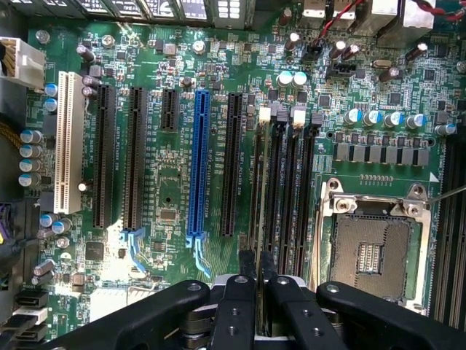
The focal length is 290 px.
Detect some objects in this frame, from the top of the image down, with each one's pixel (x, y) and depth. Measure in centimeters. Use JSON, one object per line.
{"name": "white power connector", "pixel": [24, 63], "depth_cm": 16.2}
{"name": "green computer motherboard", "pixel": [360, 118], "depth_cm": 18.5}

